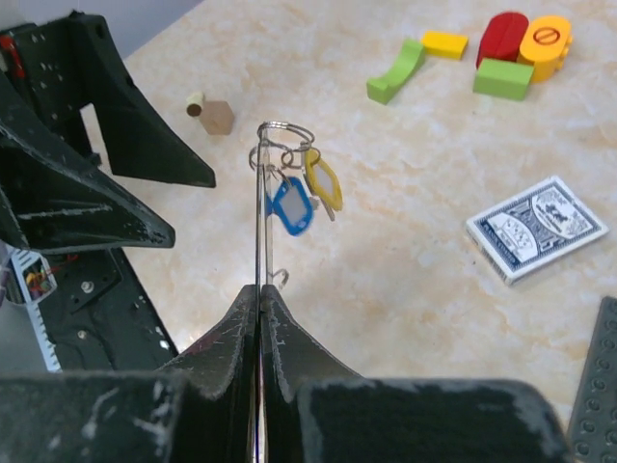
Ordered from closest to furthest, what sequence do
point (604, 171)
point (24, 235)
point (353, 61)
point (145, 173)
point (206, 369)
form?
point (206, 369), point (24, 235), point (145, 173), point (604, 171), point (353, 61)

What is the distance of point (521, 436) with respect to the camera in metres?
0.032

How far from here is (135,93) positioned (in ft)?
0.802

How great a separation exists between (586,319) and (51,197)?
0.397 m

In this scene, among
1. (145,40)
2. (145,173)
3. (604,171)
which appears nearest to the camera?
(145,173)

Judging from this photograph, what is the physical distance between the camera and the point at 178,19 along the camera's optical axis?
2.131 feet

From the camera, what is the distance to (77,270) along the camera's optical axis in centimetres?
46.9

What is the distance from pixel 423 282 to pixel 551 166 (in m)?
0.169

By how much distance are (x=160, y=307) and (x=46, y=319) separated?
5.57 inches

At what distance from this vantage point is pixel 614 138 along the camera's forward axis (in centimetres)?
41.7

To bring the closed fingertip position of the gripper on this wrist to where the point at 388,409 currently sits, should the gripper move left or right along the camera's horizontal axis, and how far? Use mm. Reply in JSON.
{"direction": "right", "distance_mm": 24}

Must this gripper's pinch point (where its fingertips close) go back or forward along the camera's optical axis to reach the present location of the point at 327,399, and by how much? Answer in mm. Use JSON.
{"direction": "back", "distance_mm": 115}

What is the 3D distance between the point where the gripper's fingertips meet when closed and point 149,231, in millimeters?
94

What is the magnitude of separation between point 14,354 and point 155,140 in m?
0.358

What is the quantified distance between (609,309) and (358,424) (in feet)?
1.295

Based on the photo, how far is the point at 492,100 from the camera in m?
0.463

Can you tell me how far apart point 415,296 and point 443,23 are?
1.143 ft

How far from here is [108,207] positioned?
20.4 centimetres

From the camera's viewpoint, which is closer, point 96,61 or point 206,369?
point 206,369

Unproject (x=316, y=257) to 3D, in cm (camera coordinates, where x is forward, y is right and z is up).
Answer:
(42.4, 0.7, -2.6)

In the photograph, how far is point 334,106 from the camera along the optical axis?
50.4 cm

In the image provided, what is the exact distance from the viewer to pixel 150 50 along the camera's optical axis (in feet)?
2.057

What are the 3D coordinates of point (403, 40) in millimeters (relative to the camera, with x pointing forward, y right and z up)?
(527, 116, 236)

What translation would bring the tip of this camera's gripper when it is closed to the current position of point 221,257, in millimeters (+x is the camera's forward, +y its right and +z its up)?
(298, -78, -6)

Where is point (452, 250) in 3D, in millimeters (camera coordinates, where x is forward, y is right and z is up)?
(400, 133, -18)

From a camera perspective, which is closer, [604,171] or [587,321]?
[587,321]

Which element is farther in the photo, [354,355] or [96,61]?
[354,355]
